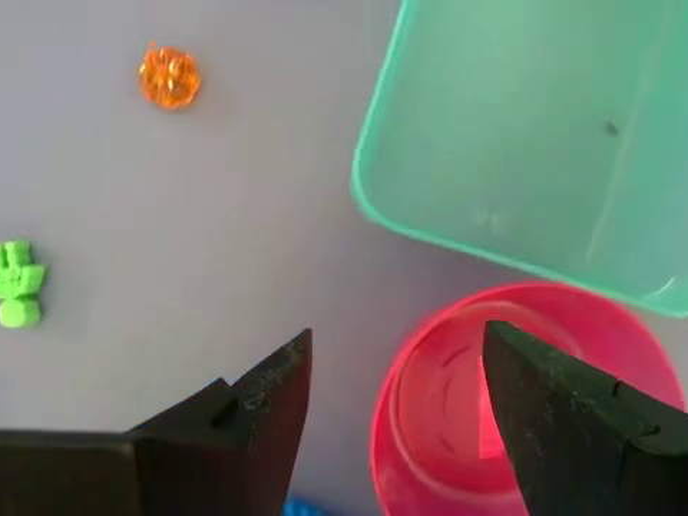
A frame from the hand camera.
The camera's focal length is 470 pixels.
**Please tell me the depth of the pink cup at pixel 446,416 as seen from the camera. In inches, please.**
Around 8.1in.

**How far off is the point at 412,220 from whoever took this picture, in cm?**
Around 20.6cm.

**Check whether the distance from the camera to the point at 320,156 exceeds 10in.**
No.

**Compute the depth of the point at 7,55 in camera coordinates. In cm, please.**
Around 19.0cm.

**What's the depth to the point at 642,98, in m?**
Around 0.210m.

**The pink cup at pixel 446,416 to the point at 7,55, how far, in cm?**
Around 24.2cm.

